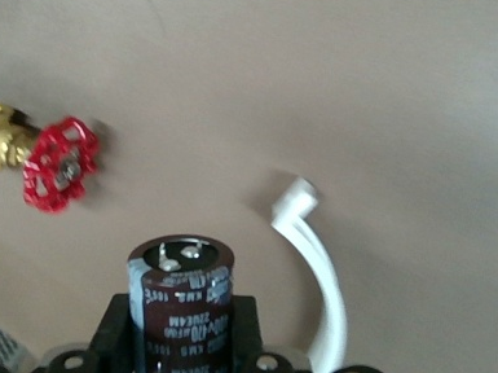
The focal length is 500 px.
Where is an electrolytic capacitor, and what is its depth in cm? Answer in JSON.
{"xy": [180, 321], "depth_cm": 13.2}
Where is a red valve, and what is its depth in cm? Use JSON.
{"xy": [60, 166], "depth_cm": 24.9}
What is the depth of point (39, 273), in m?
0.308
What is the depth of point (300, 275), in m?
0.293
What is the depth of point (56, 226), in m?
0.300
